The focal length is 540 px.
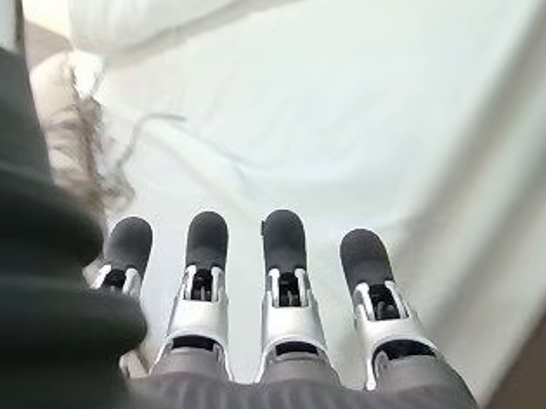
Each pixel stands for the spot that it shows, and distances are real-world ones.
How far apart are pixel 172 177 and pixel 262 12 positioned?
0.254 meters

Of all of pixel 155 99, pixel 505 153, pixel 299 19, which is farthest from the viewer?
pixel 155 99

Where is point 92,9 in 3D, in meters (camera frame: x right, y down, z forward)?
(-0.353, -0.383, 1.001)

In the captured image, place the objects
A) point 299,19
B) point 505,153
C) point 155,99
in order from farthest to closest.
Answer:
point 155,99 → point 299,19 → point 505,153

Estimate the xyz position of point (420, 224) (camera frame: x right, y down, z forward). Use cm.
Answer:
(11.3, 1.3, 44.9)

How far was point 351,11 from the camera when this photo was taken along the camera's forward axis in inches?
21.56

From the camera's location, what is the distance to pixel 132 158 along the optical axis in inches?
35.05

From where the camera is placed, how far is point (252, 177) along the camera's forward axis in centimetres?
59.5

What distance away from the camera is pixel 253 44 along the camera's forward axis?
26.77 inches

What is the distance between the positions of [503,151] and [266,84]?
0.278 meters

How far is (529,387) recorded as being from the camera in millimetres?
497

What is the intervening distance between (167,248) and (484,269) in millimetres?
379

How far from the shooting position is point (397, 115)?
470 millimetres

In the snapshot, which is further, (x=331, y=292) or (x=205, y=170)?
(x=205, y=170)

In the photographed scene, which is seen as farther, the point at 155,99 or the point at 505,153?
the point at 155,99

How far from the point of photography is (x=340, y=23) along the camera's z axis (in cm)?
55.4

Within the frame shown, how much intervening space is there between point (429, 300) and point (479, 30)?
21.7 cm

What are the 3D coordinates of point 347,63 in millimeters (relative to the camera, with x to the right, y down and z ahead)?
(73, -139, 531)

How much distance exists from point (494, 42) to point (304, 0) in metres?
0.255

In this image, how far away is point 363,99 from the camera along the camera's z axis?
0.502 metres

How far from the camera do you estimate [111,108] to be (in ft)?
3.468

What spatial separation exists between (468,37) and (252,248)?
0.905ft
